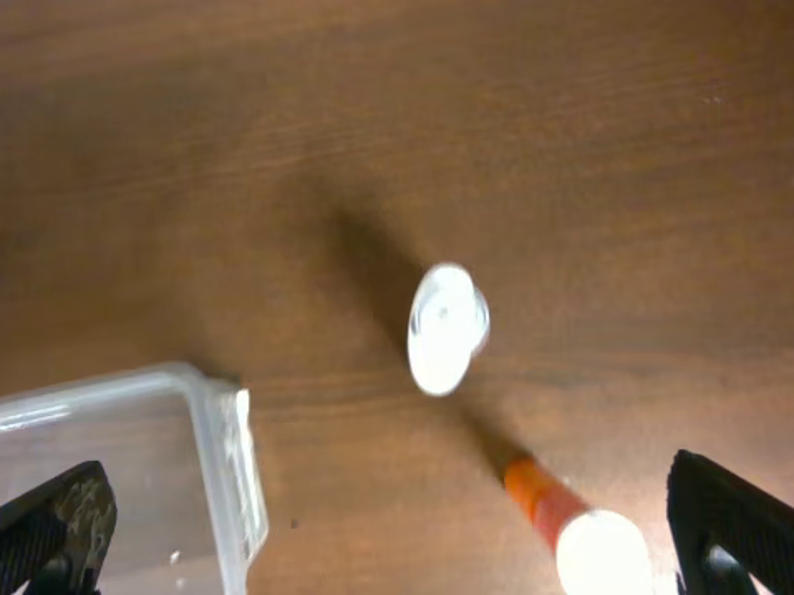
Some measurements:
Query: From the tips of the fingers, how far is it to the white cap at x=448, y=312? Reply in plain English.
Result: Distance from the fingertips to the white cap at x=448, y=312: 5.1 inches.
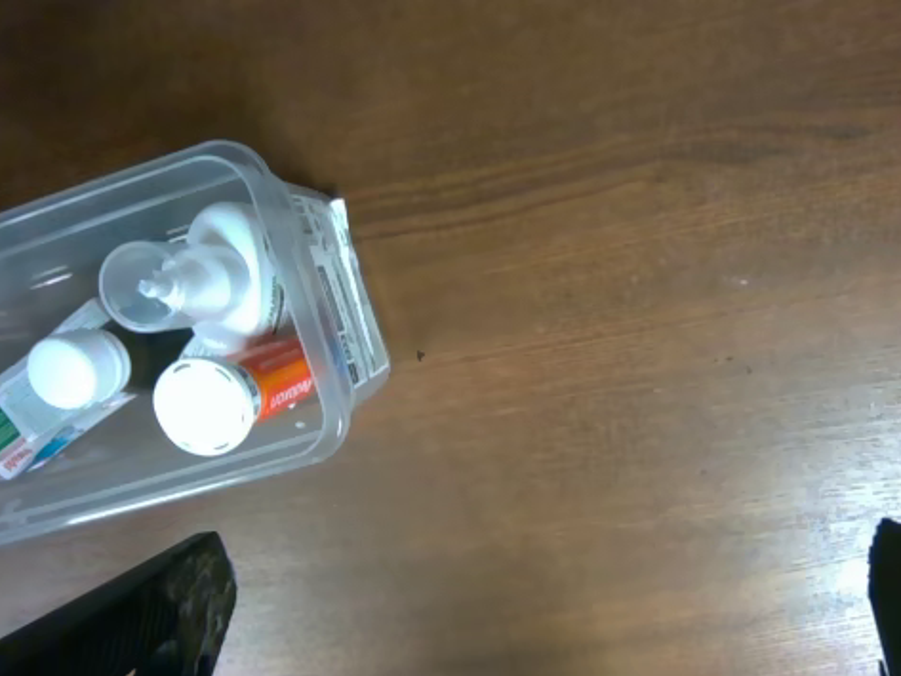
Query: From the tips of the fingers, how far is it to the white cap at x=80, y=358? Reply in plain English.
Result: Distance from the fingertips to the white cap at x=80, y=358: 8.9 inches.
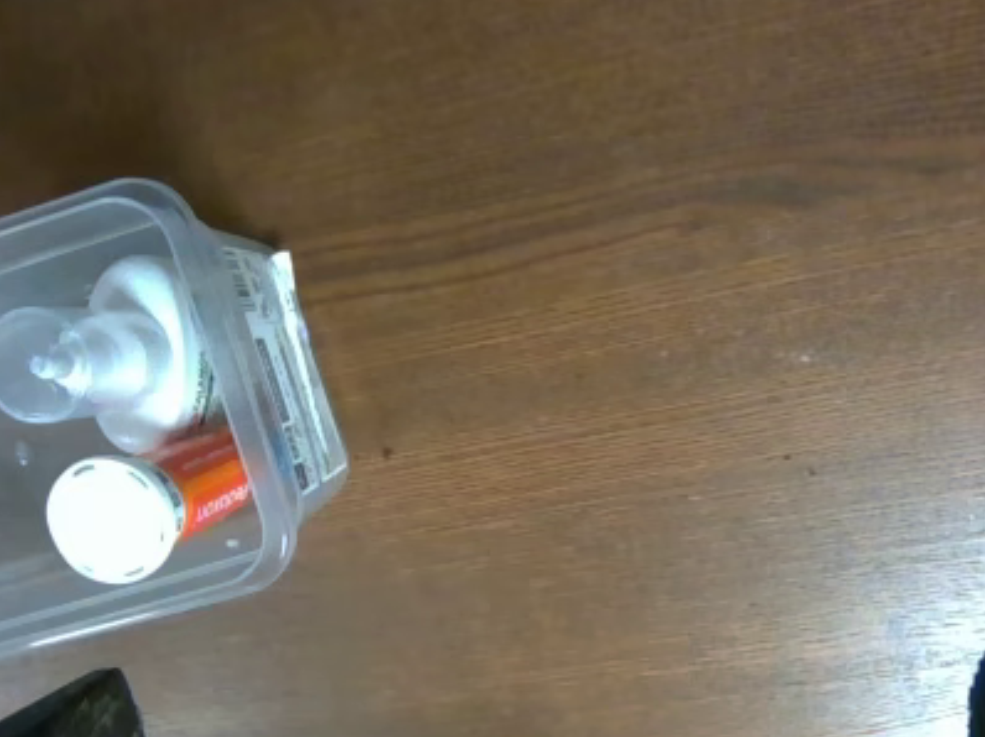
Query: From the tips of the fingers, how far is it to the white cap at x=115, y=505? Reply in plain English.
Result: Distance from the fingertips to the white cap at x=115, y=505: 6.1 inches.
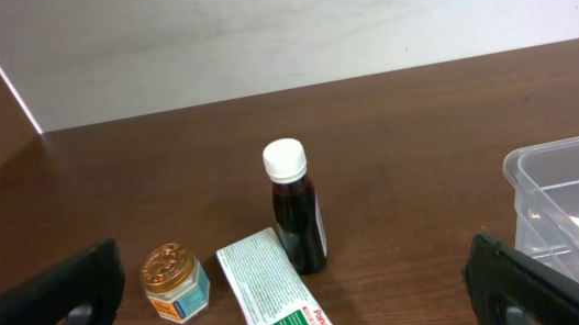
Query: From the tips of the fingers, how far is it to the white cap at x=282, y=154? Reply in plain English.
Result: Distance from the fingertips to the white cap at x=282, y=154: 6.3 inches.
